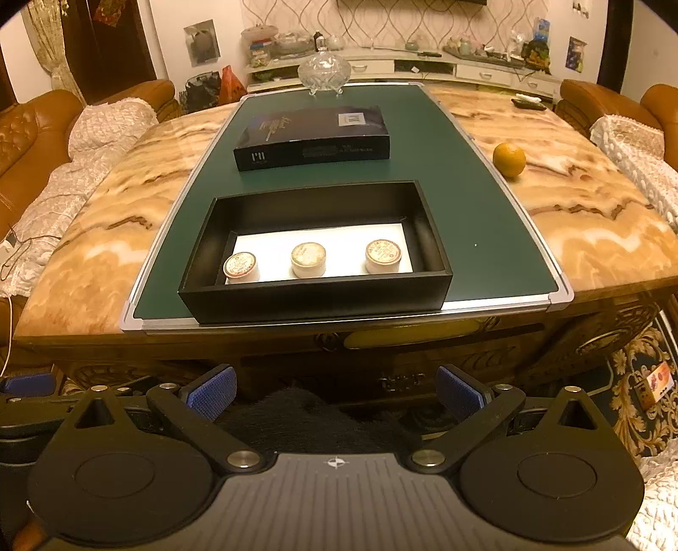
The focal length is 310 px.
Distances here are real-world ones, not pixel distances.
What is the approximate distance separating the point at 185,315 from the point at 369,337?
221 mm

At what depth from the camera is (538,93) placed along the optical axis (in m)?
1.710

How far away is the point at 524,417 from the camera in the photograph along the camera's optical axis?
0.242 ft

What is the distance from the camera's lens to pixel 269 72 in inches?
69.59

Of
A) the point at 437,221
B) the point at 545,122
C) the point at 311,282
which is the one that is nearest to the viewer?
the point at 311,282

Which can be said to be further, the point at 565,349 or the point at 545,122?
the point at 545,122

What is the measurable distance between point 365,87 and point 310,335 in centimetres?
79.4

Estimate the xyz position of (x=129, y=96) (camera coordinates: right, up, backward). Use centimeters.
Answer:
(-106.2, 100.2, -113.1)

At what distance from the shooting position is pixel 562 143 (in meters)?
0.613

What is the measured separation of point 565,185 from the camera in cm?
48.5

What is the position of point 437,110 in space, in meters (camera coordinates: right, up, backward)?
(0.254, 0.452, -0.668)

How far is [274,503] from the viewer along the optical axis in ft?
0.144

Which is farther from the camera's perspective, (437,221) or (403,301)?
(437,221)

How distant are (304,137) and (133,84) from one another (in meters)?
2.504

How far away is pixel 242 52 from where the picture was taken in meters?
1.725

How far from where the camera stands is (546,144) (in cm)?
60.0

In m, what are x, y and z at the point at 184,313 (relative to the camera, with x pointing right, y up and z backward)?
(-0.178, -0.026, -0.344)

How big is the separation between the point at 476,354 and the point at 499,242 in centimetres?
20.5

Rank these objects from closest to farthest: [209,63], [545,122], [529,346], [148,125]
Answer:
[529,346], [545,122], [148,125], [209,63]

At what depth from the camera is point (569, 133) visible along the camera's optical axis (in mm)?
665

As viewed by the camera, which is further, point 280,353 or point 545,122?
point 545,122

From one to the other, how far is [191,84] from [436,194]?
2240 millimetres

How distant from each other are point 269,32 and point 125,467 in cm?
241.4
